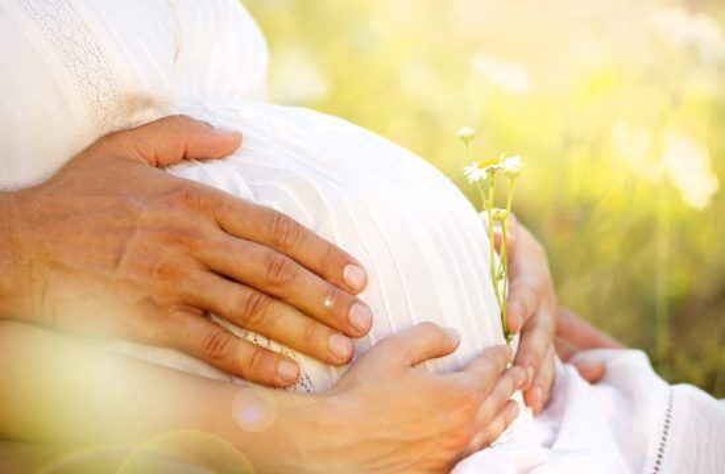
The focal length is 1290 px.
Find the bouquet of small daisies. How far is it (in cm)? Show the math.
Pixel: (493, 213)
Endpoints: (472, 129), (509, 340)
Apparent span = sqrt((509 - 472)^2 + (340 - 129)^2) = 214 px
Actual span ≈ 13.0 cm
Distance = focal length * actual span / apparent span = 1290 * 13.0 / 214 = 78.4 cm
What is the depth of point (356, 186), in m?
0.786
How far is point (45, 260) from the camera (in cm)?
72.5
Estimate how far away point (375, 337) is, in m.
0.757
